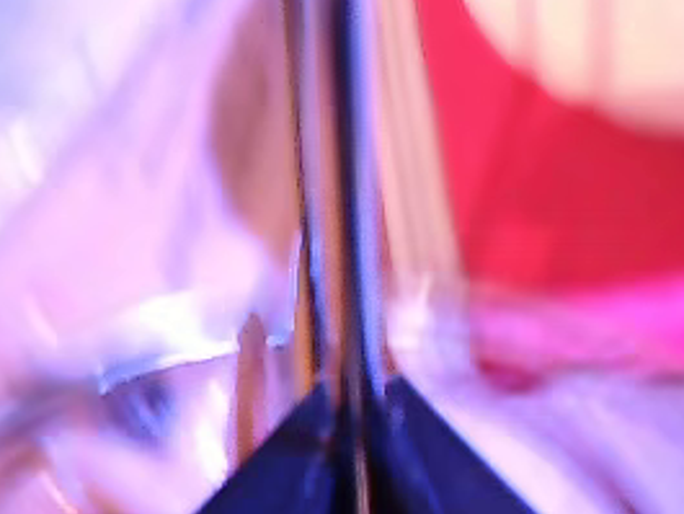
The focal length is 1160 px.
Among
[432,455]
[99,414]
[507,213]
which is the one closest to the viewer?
[432,455]

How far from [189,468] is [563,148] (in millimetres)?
94

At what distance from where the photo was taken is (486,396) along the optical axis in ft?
0.660

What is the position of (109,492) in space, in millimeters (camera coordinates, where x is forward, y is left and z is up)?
(189, 37, -37)

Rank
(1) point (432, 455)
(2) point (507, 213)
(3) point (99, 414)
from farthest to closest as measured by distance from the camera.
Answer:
(2) point (507, 213), (3) point (99, 414), (1) point (432, 455)

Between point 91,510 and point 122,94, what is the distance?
8.1 cm

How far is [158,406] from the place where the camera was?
0.197m

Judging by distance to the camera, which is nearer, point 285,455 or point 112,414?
point 285,455

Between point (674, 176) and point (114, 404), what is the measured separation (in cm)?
11.3

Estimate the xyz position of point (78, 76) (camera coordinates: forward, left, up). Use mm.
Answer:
(228, 52, 36)

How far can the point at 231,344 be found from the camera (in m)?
0.203

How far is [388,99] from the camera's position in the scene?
0.753 feet

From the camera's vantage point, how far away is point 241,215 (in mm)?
215

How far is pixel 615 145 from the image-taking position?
227mm

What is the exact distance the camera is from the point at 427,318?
207 mm

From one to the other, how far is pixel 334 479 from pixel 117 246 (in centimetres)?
10.9

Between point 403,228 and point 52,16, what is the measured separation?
8.5cm

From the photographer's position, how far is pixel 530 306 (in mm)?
209

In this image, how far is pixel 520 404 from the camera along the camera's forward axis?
201 millimetres

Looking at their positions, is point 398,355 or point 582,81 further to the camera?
point 582,81

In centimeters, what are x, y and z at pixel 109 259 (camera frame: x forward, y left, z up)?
(20.9, 4.2, 0.0)

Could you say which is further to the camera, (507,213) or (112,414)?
(507,213)

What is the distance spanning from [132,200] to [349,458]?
112 millimetres
